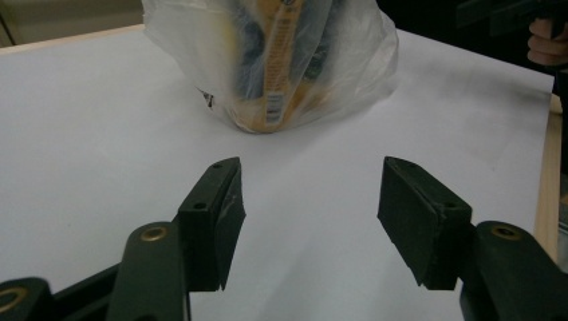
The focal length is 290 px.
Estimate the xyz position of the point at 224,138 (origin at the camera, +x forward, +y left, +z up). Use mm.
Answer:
(252, 52, 19)

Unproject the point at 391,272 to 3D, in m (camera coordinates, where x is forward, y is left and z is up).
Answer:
(0.177, -0.066, -0.068)

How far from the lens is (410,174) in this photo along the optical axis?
0.086 meters

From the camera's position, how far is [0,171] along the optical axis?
0.195 meters

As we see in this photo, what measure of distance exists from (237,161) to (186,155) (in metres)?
0.145

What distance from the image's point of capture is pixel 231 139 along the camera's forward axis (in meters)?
0.252

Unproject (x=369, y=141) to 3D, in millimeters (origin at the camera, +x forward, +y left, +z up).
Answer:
(276, -80, 19)

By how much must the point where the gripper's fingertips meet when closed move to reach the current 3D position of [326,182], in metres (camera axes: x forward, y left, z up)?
(0.114, -0.023, -0.010)

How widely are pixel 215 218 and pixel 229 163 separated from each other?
0.093ft

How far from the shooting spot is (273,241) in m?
0.183

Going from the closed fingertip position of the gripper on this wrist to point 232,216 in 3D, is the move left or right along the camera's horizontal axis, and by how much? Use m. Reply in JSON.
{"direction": "left", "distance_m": 0.025}

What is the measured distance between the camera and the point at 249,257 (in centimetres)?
17.3

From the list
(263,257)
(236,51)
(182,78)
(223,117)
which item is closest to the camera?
(263,257)

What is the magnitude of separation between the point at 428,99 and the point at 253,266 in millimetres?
299

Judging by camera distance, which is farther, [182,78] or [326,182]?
[182,78]

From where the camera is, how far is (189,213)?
2.70 inches

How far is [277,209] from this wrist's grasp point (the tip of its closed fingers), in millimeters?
94

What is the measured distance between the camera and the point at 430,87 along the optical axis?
1.242 ft

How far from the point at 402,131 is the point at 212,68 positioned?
0.633ft

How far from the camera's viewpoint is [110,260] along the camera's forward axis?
161 mm

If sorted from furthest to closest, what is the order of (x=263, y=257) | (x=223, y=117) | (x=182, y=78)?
(x=182, y=78), (x=223, y=117), (x=263, y=257)

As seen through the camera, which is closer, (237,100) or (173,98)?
(237,100)

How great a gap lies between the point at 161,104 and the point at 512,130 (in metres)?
0.375

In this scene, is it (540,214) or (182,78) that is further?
(182,78)

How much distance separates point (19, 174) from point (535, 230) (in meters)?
0.372

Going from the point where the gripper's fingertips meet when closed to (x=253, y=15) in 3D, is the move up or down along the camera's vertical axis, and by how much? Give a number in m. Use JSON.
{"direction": "up", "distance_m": 0.108}

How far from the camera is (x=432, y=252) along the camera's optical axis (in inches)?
2.80
